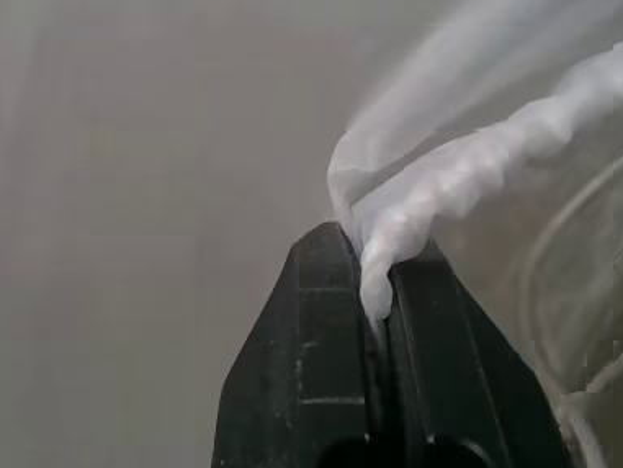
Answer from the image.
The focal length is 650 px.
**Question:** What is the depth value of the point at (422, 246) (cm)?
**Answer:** The point at (422, 246) sits about 7.8 cm away.

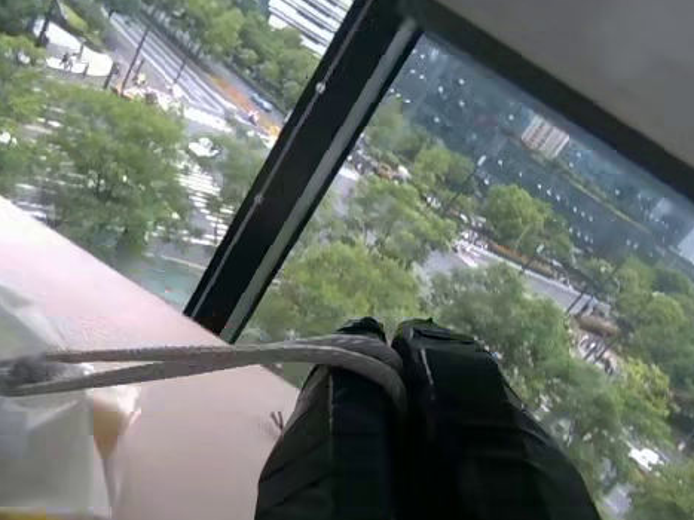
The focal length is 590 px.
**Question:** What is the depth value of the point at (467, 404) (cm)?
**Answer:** The point at (467, 404) sits about 6.9 cm away.

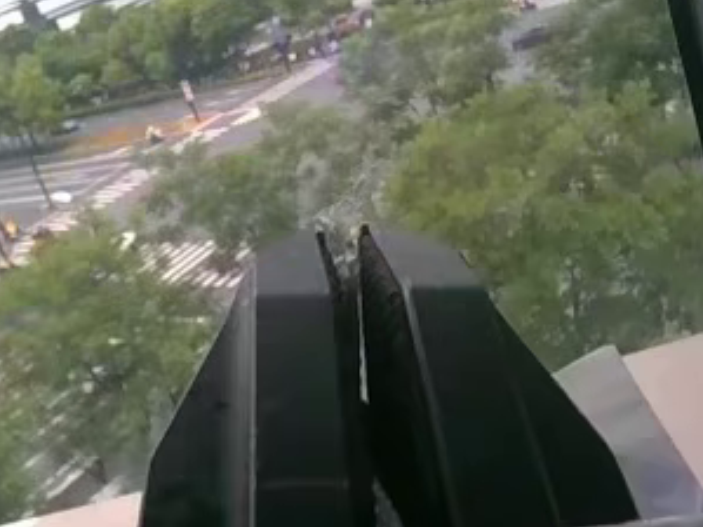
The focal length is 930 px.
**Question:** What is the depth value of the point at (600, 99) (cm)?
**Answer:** The point at (600, 99) sits about 108.5 cm away.

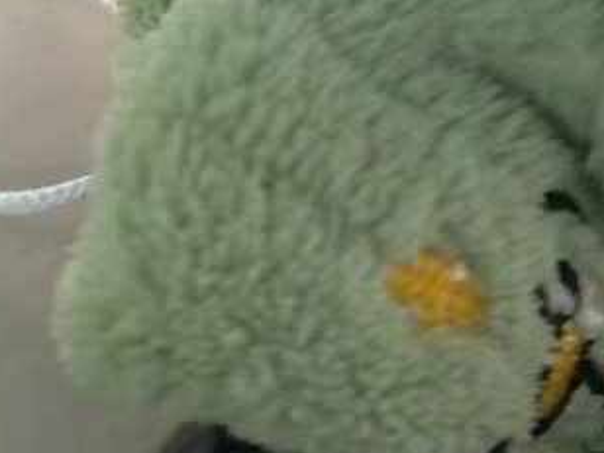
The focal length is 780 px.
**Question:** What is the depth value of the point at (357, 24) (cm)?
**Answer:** The point at (357, 24) sits about 6.0 cm away.

